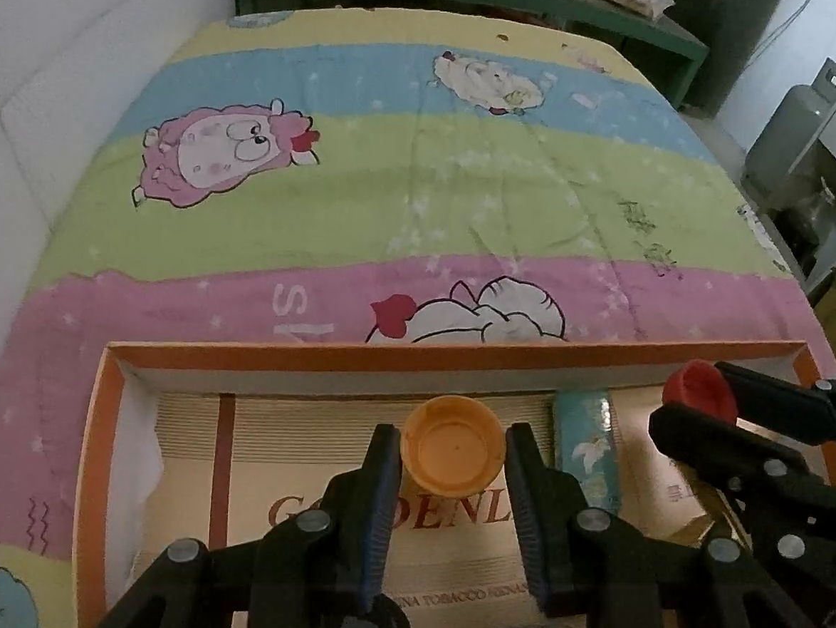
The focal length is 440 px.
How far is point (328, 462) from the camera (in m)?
0.136
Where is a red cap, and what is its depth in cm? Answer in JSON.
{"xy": [698, 385], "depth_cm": 13.6}
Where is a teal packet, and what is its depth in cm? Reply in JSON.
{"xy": [587, 446], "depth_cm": 14.3}
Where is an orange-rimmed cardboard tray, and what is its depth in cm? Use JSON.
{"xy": [460, 354], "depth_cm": 13.6}
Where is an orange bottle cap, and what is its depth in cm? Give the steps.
Location: (455, 443)
Edge pixels: (453, 395), (453, 498)
Size in the image = 498 − 395 = 103 px
Physical size ≈ 3.0 cm
Depth = focal length × physical size / size in the image = 440 × 3.0 / 103 = 12.8 cm
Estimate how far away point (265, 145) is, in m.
0.222
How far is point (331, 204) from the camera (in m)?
0.202
